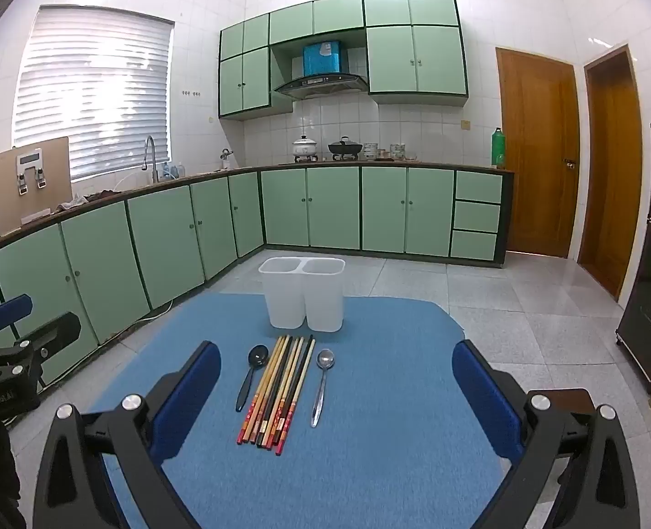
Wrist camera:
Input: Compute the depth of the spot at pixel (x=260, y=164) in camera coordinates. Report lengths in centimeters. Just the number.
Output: 292.0
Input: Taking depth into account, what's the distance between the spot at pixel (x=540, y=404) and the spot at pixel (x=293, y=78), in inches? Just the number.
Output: 122.7
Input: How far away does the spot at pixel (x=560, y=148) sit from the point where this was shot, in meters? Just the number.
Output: 1.758
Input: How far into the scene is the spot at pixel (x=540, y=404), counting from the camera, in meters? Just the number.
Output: 0.057
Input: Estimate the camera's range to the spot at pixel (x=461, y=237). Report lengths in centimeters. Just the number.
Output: 197.3
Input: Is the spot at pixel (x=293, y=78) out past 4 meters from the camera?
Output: No
